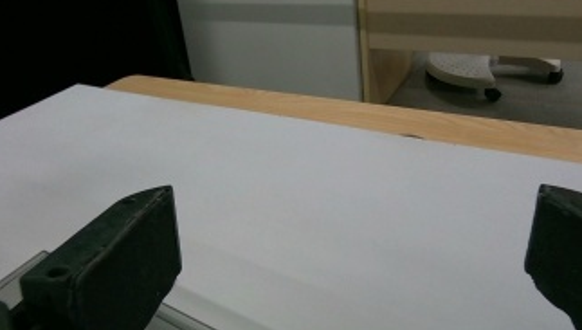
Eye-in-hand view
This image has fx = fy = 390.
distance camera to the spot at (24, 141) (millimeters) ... 521
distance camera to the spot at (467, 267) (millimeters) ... 245
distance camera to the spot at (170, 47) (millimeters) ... 1564
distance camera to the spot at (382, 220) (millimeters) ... 294
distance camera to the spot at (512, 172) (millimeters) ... 315
